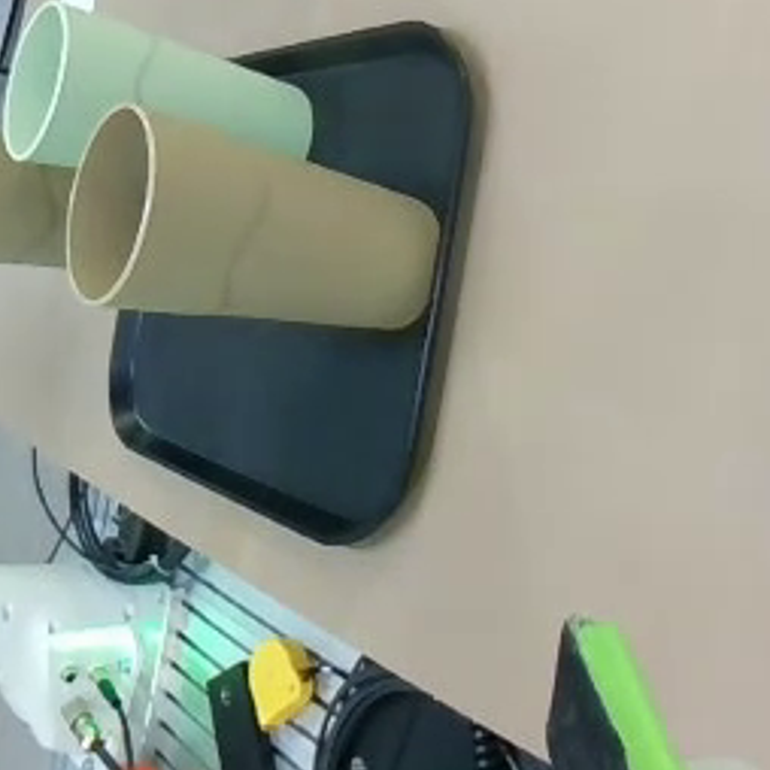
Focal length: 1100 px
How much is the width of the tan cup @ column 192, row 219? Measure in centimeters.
Best guess: 6.7 centimeters.
